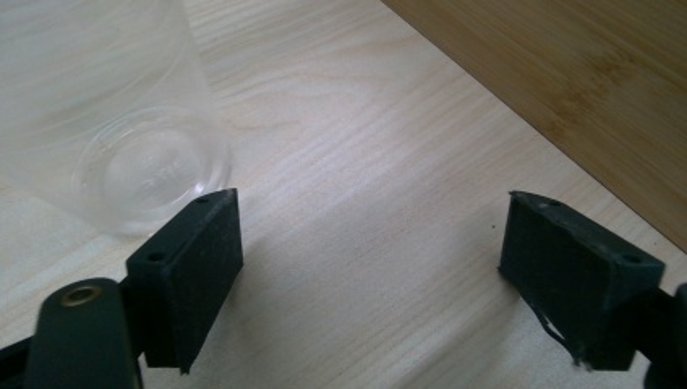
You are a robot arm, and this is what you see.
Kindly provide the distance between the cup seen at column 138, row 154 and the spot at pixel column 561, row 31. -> They're about 13.7 centimetres apart.
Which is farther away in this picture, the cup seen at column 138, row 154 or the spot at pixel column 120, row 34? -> The spot at pixel column 120, row 34, I'd say.
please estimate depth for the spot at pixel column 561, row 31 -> It's 10.1 centimetres away.
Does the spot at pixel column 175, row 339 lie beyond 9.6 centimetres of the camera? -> Nope
